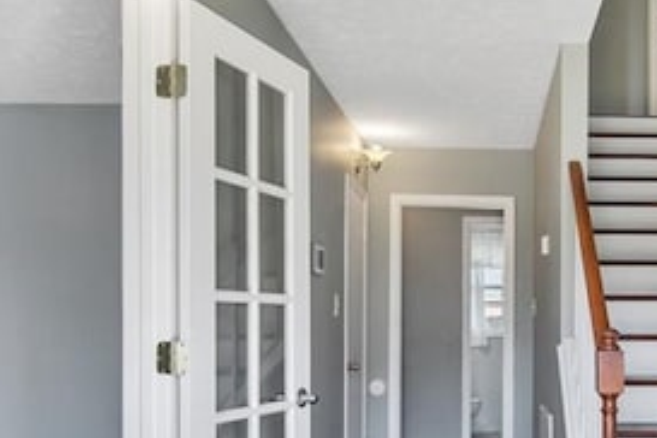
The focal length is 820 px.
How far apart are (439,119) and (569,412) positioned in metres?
2.19

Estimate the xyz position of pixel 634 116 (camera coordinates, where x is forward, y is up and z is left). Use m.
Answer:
(5.52, 0.73, -2.15)

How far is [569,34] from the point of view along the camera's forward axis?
10.1 feet

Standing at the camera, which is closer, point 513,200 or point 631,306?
point 631,306

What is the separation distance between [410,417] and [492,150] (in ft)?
7.22

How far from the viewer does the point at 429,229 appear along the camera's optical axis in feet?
21.0

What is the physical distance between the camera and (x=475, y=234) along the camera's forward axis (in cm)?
661

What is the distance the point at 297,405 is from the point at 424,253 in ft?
12.6

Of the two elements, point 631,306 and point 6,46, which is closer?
point 631,306

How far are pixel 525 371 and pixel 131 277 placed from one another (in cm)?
375

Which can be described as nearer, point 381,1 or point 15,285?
point 381,1

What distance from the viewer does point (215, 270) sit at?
231cm

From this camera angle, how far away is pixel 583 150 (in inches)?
122

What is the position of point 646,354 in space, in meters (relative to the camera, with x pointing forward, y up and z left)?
(3.20, -0.56, -1.31)

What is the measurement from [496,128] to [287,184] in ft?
7.87

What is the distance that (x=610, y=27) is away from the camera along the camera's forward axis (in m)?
5.73

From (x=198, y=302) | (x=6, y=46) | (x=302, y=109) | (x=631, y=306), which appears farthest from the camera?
(x=6, y=46)

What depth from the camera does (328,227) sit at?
4244mm

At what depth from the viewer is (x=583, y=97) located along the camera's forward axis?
10.3ft

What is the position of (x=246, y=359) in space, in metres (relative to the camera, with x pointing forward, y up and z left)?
(2.48, -0.42, 0.23)

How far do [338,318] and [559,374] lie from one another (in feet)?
5.13

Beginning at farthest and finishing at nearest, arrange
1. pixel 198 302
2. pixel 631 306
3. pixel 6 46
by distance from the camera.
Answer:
pixel 6 46 → pixel 631 306 → pixel 198 302

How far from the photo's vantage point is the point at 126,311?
217 cm
